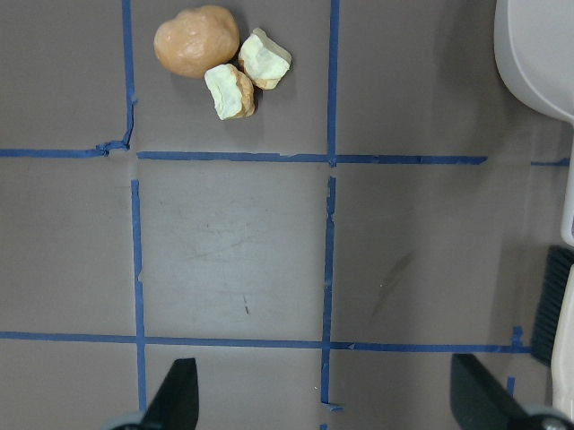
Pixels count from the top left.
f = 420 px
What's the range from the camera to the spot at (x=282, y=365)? Looks like 0.558 m.
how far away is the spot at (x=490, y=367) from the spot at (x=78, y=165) approx 0.586 m
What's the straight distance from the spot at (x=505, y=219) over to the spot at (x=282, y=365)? Around 0.338 m, point to point.
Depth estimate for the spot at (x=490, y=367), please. 0.557 m or so.
